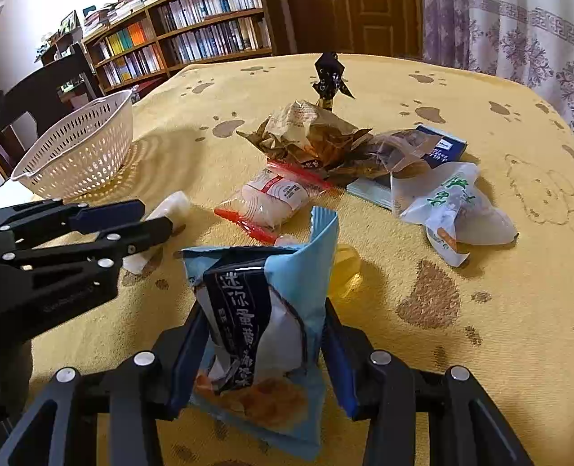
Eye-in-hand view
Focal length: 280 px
Camera-wise, point [368, 295] or the light blue chip bag @ [260, 334], which is closer?
Answer: light blue chip bag @ [260, 334]
Can you tell how far point [330, 226] is from the camera? [centimeters] Digits only.
Answer: 9.9
What is the true 3D distance from point [62, 217] to the light blue chip bag @ [260, 334]? [centimeters] Digits only.
Answer: 15.3
Find the depth of point [125, 319]. [centimeters] Digits only.
Answer: 16.3
How much greater is the camera distance to point [187, 24] than to point [62, 217]? [centimeters] Digits only.
Answer: 118.0
Point [265, 86] — depth? [centimeters] Digits only.
Answer: 38.7
Report the point-to-point distance between point [330, 226] and point [86, 173]. [centimeters] Digits only.
Answer: 26.5
